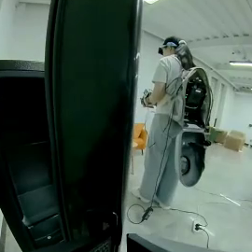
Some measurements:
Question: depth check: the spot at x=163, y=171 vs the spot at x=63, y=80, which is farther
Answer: spot at x=163, y=171

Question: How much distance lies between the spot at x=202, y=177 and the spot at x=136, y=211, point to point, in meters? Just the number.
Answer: 1.481

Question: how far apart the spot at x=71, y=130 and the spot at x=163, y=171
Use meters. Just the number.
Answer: 1.318

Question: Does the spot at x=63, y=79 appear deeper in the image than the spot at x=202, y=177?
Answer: no

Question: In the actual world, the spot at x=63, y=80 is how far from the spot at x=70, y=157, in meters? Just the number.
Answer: 0.050

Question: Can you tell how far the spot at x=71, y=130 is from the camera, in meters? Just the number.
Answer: 0.090

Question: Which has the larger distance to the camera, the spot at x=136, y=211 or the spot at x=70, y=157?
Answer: spot at x=136, y=211

